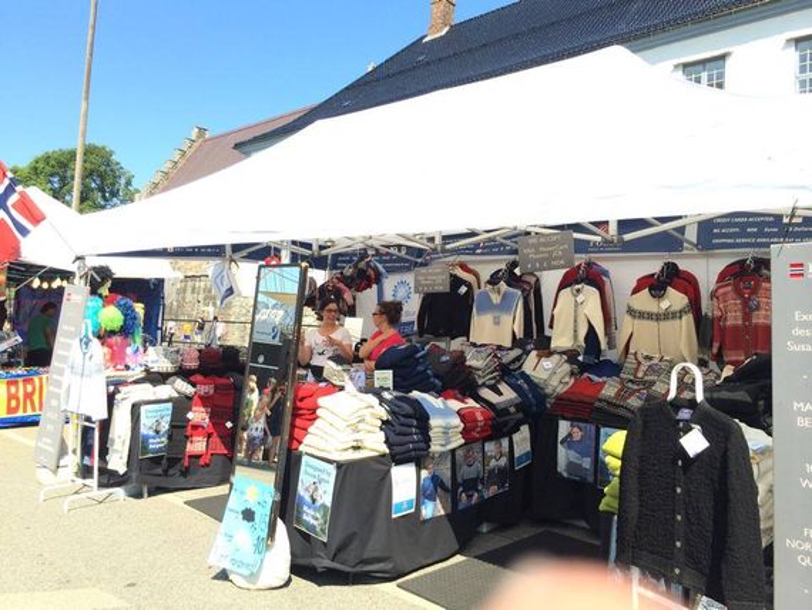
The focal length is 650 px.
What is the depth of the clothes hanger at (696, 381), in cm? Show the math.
Endpoints: (696, 364), (696, 402)
True size ≈ 14.0 cm
Size in the image = 402 - 364 = 38 px
Distance from the camera = focal length × true size / size in the image = 650 × 14.0 / 38 = 239.5 cm
